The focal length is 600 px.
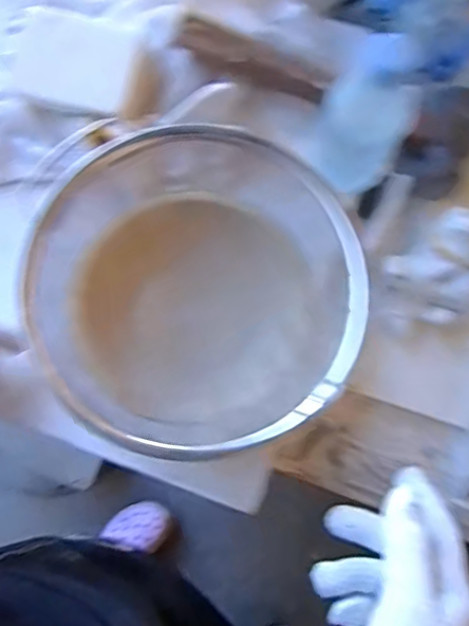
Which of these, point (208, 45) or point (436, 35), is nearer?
point (208, 45)

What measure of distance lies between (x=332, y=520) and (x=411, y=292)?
0.219 meters

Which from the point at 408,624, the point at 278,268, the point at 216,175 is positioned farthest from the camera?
the point at 216,175

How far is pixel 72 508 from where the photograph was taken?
4.382 feet

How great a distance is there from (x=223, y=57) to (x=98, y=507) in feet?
3.553

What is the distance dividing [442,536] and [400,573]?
5.1 cm

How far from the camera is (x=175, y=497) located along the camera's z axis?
4.298 ft

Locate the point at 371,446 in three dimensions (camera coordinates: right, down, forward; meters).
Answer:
(0.120, 0.118, 0.550)

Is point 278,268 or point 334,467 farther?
point 334,467

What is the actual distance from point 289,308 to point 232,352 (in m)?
0.057

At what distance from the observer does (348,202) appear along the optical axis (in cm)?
56.2

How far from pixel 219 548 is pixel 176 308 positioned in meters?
0.949

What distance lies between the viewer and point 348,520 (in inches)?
16.89

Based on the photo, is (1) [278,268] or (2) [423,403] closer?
(1) [278,268]

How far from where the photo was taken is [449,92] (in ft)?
1.931

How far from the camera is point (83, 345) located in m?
0.459

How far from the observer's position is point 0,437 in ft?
4.143

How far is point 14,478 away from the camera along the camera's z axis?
4.357ft

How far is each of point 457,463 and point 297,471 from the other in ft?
0.458

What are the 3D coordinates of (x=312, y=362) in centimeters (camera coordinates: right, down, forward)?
(5.6, 3.6, 45.3)

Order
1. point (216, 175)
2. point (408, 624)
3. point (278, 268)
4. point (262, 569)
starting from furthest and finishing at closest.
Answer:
point (262, 569) → point (216, 175) → point (278, 268) → point (408, 624)

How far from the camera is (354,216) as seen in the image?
0.568 m

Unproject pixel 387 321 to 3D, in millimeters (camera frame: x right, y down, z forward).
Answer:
(136, 7, 554)
